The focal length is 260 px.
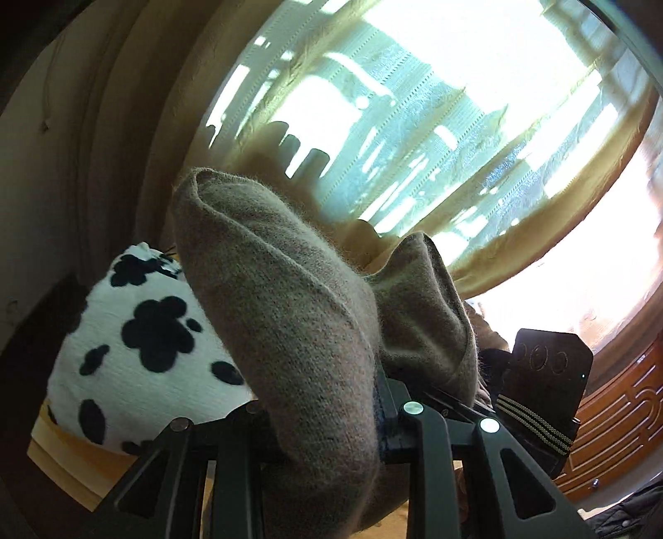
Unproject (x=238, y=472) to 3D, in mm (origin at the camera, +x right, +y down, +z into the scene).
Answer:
(-27, 51, 55)

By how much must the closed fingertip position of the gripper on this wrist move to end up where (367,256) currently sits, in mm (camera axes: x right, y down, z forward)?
(86, -127, 529)

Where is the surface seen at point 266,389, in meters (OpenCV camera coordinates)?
(-0.021, 0.030, 0.073)

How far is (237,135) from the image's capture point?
1.385ft

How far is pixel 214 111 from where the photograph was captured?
393 mm

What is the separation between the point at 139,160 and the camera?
1.488ft

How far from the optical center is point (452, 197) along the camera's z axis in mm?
488

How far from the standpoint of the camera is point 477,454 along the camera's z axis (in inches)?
2.41

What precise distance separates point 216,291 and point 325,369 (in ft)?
0.15

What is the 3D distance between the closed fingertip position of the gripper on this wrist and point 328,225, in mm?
510

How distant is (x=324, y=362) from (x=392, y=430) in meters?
0.04

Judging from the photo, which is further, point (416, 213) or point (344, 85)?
point (416, 213)

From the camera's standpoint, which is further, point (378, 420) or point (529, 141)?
point (529, 141)

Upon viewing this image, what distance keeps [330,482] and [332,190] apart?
55.7cm

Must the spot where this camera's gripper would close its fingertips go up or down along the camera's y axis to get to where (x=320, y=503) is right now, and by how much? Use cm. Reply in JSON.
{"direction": "down", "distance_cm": 3.5}

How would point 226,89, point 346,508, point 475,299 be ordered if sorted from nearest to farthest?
point 346,508 → point 226,89 → point 475,299

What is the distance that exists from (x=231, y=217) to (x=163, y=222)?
0.68 meters

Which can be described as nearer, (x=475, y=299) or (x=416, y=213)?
(x=416, y=213)

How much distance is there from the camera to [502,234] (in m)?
0.53

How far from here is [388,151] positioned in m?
0.46

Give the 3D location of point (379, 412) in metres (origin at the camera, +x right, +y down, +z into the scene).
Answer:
(0.016, 0.043, 0.085)

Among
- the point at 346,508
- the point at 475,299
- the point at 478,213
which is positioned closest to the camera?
the point at 346,508

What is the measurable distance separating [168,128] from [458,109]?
64.4cm

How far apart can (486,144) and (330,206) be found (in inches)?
15.57

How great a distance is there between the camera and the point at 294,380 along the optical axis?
7.2cm

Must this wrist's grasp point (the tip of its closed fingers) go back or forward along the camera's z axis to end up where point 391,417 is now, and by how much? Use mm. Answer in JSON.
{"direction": "back", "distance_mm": 48}

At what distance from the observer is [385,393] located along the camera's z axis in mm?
95
